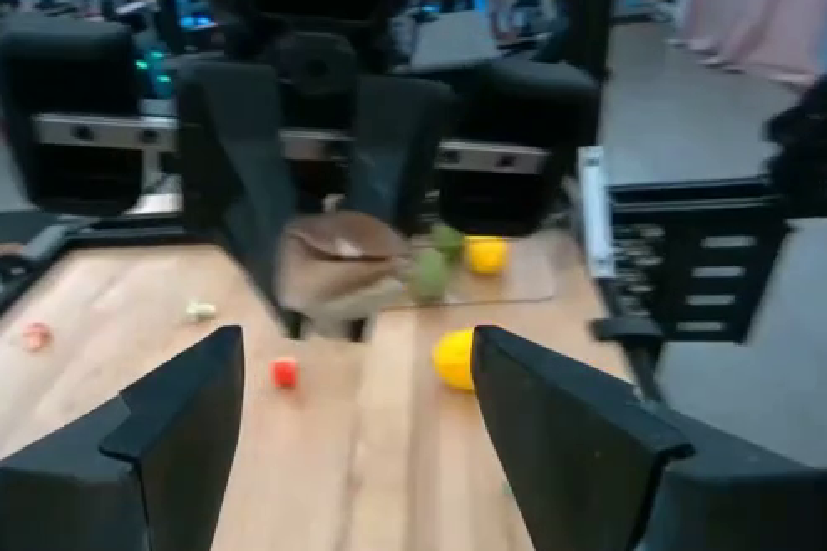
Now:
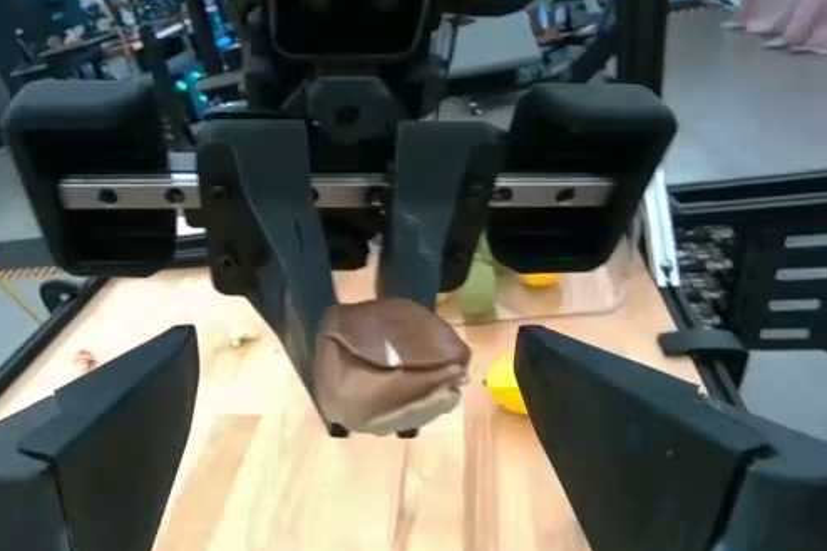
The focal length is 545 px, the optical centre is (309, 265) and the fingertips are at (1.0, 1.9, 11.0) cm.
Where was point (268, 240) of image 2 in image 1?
[238, 173]
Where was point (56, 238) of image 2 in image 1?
[29, 173]
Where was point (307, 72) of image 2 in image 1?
[279, 30]
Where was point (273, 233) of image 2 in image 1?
[243, 167]
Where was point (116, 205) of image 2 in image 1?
[90, 142]
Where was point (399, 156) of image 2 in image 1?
[360, 108]
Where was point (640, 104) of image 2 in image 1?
[571, 79]
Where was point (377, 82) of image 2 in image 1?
[344, 41]
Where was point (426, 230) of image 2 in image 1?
[380, 171]
